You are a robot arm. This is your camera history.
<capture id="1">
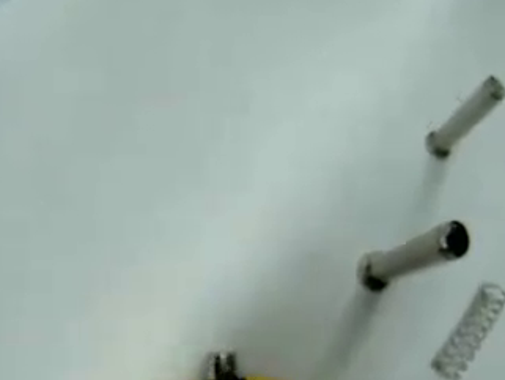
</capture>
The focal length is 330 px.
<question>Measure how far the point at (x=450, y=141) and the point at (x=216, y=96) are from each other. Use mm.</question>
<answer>Approximately 124 millimeters.</answer>
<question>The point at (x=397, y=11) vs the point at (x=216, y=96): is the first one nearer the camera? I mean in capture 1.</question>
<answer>No.</answer>
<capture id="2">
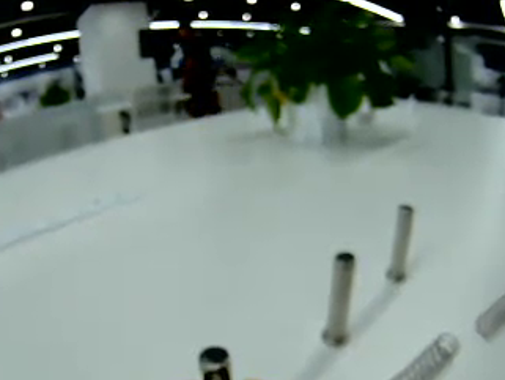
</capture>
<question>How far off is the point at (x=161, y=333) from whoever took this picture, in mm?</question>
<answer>Approximately 194 millimeters.</answer>
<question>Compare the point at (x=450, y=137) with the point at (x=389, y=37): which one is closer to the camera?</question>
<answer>The point at (x=389, y=37).</answer>
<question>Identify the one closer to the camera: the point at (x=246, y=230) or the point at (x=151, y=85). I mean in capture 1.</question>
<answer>The point at (x=246, y=230).</answer>
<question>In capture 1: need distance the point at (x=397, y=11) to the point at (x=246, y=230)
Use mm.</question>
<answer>Approximately 209 millimeters.</answer>
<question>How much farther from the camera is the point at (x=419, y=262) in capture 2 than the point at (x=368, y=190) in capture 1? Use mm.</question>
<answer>102 millimeters.</answer>
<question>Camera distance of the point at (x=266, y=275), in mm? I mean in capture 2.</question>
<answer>Approximately 254 millimeters.</answer>
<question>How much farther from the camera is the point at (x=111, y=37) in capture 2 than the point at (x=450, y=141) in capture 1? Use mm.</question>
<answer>4028 millimeters.</answer>
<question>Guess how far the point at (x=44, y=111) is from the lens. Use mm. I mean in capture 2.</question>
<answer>Approximately 859 millimeters.</answer>
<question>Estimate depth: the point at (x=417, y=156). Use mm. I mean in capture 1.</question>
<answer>Approximately 163 millimeters.</answer>
